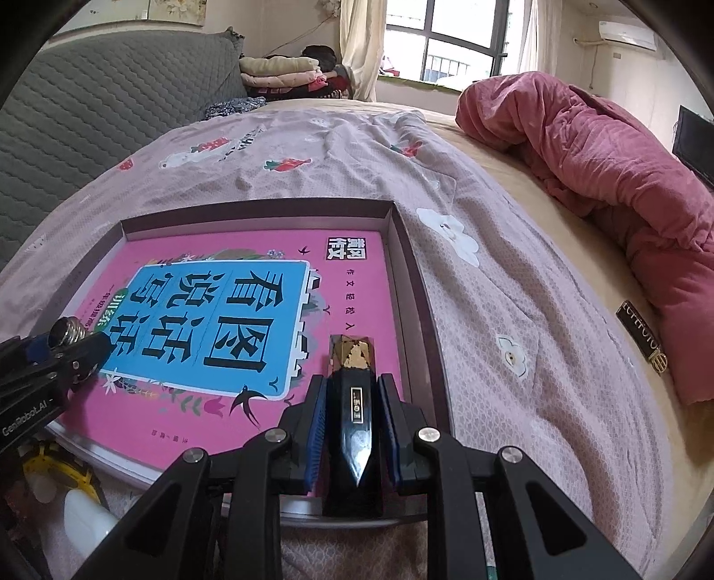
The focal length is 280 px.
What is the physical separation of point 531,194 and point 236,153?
1.904 feet

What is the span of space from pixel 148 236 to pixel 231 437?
248mm

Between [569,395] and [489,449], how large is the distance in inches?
3.26

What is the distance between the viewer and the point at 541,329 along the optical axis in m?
0.180

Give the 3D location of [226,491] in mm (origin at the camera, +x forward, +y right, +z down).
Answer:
(61, -37, 52)

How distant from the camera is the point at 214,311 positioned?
0.166 metres

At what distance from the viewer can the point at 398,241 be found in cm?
19.9

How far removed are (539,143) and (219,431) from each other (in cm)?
79.2

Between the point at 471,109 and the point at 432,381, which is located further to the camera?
the point at 471,109

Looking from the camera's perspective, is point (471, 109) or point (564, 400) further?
point (471, 109)

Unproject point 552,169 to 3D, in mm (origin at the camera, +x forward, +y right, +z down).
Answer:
(448, 460, -332)

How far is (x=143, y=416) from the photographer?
0.363 ft

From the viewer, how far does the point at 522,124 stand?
18.92 inches

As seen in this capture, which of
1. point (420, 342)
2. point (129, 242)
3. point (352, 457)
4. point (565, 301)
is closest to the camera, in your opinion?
point (352, 457)

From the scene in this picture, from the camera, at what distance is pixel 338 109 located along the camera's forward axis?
36.27 inches

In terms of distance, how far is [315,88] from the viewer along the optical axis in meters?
1.296

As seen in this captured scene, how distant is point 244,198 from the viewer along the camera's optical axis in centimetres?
29.0
